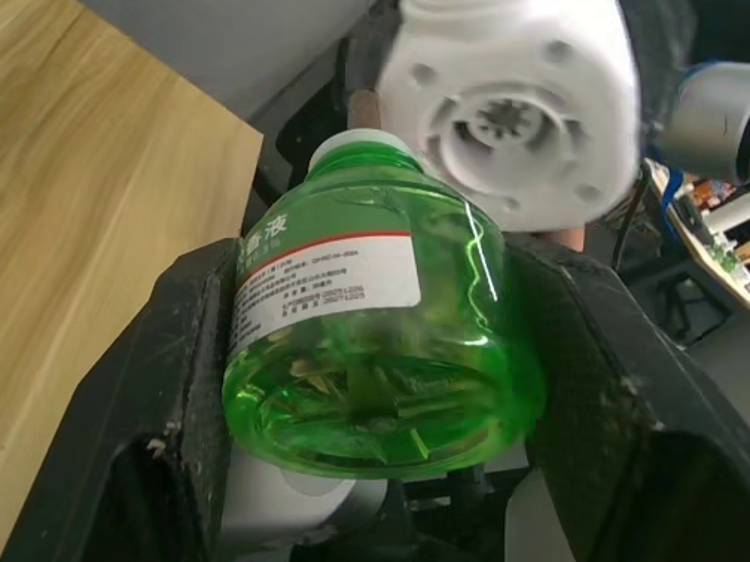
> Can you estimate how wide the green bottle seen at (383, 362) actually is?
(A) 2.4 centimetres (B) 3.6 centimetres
(B)
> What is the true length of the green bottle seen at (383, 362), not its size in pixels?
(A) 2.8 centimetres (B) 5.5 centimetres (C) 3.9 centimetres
(B)
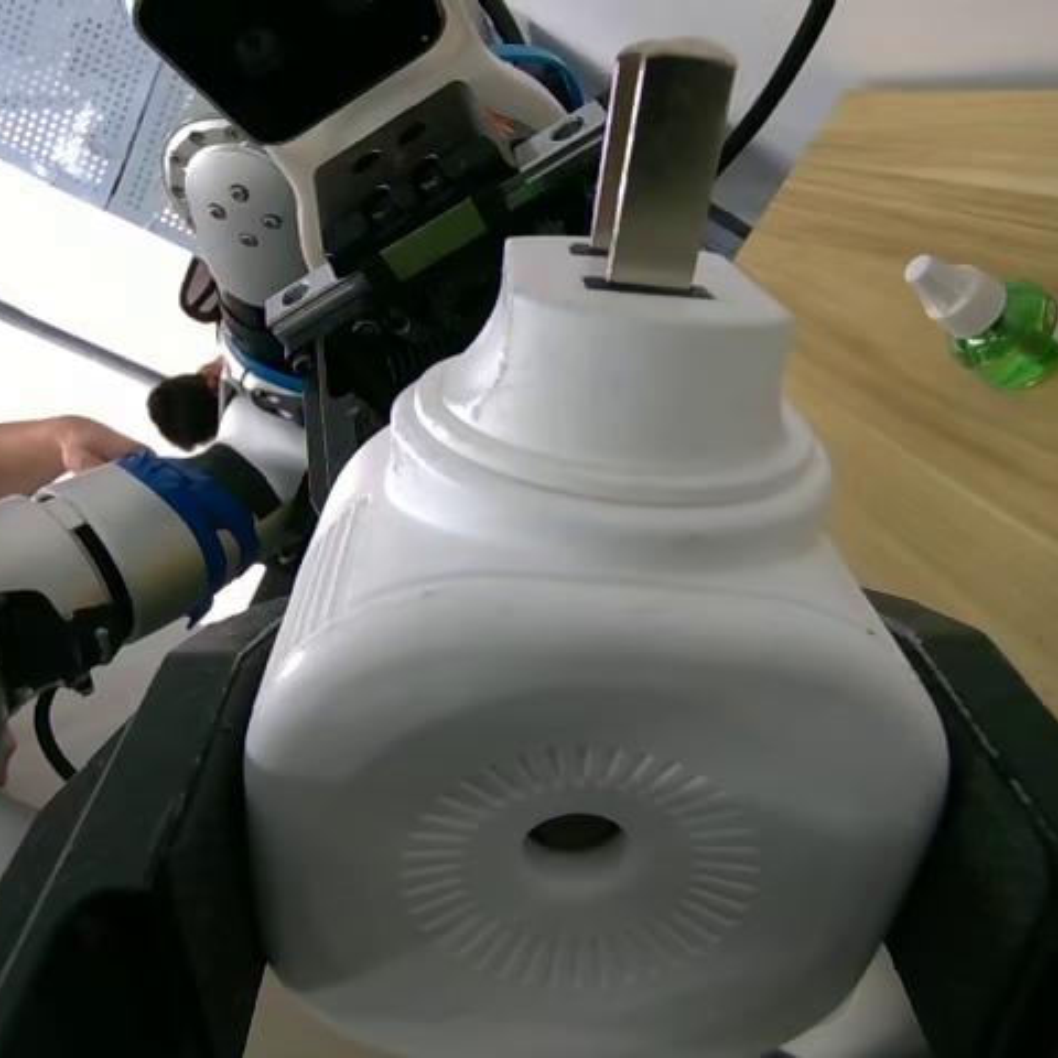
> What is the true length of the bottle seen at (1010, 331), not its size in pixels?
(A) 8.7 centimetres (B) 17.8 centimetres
(A)
